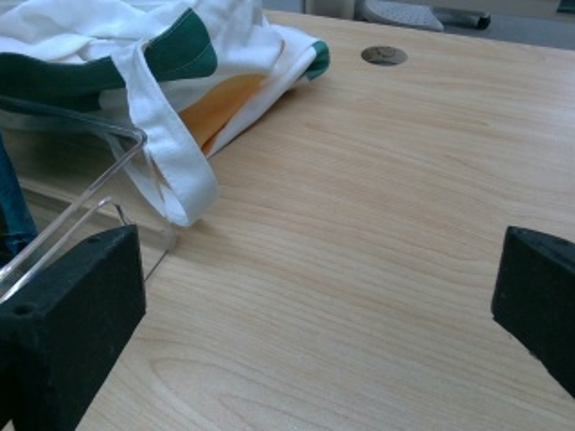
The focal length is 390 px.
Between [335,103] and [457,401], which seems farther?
[335,103]

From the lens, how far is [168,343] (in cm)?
19.8

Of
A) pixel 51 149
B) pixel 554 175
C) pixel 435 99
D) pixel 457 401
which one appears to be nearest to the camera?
pixel 457 401

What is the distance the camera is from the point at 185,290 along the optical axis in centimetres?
22.0

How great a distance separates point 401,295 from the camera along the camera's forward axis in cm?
21.5

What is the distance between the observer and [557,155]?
0.972 ft

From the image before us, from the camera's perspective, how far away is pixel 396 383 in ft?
0.596

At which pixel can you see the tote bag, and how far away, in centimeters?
[173, 54], 22.7 centimeters

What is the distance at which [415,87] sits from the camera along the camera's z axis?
37.4 cm

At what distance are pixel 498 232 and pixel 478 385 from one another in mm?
103

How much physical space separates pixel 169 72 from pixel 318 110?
0.154m

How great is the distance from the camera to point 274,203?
267 mm

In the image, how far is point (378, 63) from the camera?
1.354 ft

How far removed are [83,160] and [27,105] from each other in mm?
58

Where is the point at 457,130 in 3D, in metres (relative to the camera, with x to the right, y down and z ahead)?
(0.140, -0.070, 0.323)

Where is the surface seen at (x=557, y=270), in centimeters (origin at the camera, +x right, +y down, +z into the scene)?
(5.4, 1.1, 7.8)

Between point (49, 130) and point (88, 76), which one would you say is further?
point (49, 130)

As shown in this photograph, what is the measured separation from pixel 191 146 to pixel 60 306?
0.501 feet
